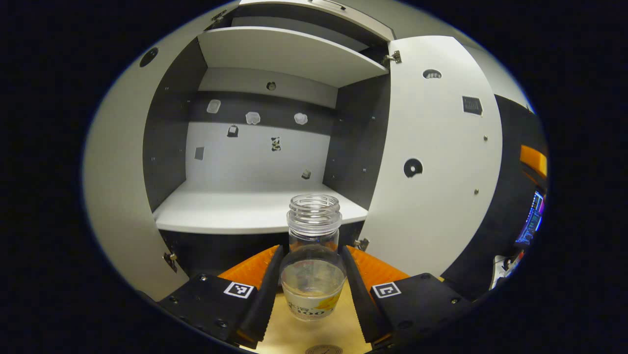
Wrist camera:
The range from the camera to the cabinet @ (254, 148) is 0.434 m.
The depth at the surface at (394, 123) is 0.288 m.
The cabinet @ (254, 148) and the surface at (265, 220) sit about 0.270 m from each other.
The camera's distance to the surface at (286, 196) is greater than its distance to the surface at (265, 220) by 0.127 m.
The z-distance from the camera to the surface at (240, 148) is 0.416 m.
